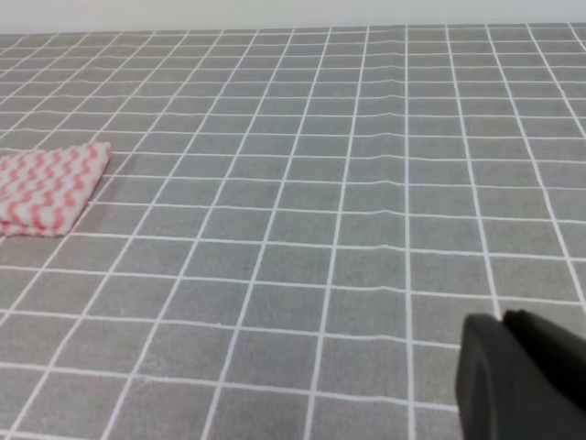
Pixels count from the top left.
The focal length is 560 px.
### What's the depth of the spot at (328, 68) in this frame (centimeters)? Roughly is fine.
around 62 cm

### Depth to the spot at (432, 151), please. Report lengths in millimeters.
around 454 mm

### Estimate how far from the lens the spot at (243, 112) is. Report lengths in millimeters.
around 542 mm

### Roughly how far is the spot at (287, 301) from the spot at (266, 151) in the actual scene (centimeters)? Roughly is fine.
around 19 cm

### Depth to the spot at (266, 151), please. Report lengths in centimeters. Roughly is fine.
around 48 cm

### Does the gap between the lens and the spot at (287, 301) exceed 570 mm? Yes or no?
no

